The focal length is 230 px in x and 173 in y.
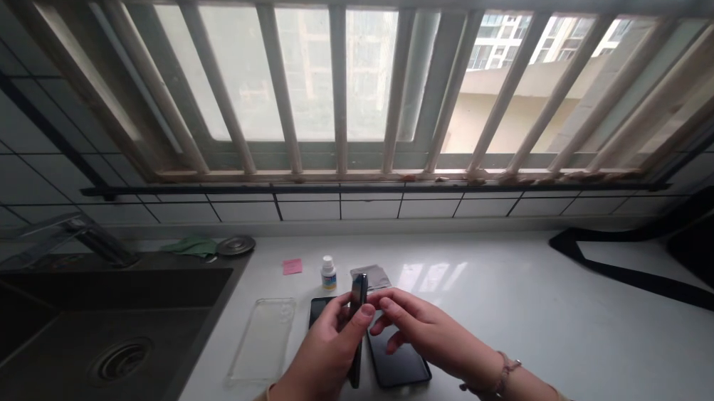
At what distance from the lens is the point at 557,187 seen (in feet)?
1.865

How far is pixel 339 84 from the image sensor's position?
40.7 centimetres

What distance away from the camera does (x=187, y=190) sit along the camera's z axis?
0.507 m

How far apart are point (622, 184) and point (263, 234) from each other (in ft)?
3.010

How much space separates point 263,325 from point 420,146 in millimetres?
612

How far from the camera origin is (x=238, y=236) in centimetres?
58.8

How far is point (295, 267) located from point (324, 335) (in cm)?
25.2

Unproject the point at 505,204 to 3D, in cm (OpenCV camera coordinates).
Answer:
(39.4, 1.4, 61.1)

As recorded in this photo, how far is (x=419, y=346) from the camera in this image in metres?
0.235

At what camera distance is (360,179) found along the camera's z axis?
52.0 centimetres

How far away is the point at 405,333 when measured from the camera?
246mm

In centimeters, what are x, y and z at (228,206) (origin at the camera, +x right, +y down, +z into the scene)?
(-31.0, 1.9, 54.8)

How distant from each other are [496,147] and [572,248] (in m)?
1.569

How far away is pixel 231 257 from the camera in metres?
0.529

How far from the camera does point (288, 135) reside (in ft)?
1.514

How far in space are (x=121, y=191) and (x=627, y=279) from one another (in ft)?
3.708

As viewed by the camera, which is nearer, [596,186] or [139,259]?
[139,259]

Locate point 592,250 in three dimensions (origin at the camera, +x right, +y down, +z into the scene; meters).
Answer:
(0.543, 0.154, 0.522)

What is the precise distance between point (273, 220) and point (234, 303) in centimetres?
25.9
